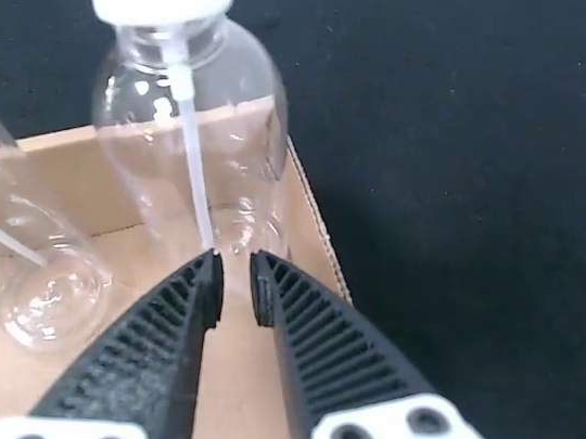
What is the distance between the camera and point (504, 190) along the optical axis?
0.598ft

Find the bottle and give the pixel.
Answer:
(190,132)

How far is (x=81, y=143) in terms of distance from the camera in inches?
5.45

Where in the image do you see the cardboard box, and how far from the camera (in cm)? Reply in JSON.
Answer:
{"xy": [315, 220], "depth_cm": 12.6}

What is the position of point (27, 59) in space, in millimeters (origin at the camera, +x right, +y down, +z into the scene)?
(-118, -71, 214)

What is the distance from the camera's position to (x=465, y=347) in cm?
15.8

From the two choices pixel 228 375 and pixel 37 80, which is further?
pixel 37 80

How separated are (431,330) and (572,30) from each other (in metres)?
0.153

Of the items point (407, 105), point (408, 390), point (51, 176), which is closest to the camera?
point (408, 390)

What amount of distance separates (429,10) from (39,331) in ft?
0.675

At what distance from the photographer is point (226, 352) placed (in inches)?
6.12

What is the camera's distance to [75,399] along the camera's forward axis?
0.082 metres

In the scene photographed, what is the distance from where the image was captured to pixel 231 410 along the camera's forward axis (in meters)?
0.148

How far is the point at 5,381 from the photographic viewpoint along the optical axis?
0.152m

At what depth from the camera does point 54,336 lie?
0.157 meters

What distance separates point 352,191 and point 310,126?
0.110 ft

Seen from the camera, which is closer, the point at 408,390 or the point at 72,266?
the point at 408,390

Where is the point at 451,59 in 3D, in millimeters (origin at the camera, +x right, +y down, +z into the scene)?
(68, -68, 211)

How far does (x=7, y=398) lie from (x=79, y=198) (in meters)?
0.064
